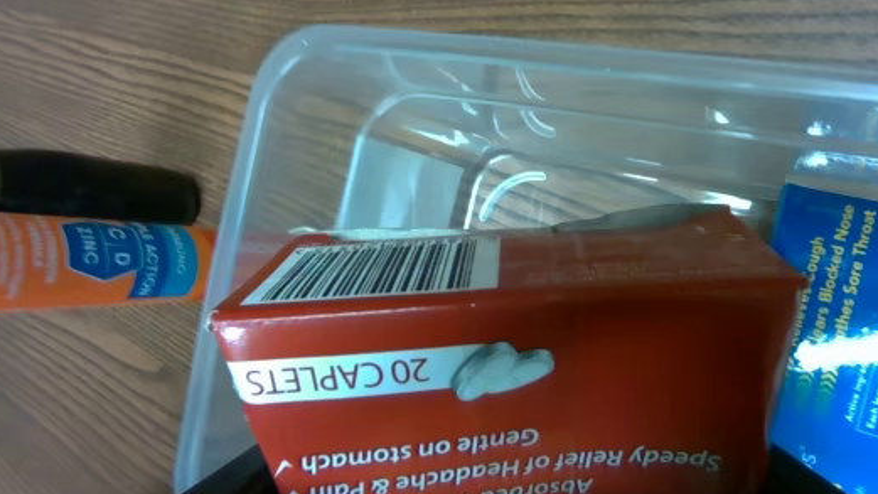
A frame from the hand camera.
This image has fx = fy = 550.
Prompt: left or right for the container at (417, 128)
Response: left

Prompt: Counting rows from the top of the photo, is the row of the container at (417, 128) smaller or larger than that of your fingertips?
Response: smaller

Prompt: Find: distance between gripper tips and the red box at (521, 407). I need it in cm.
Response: ~3.7 cm

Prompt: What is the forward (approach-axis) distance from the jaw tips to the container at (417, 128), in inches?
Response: ~6.6 in

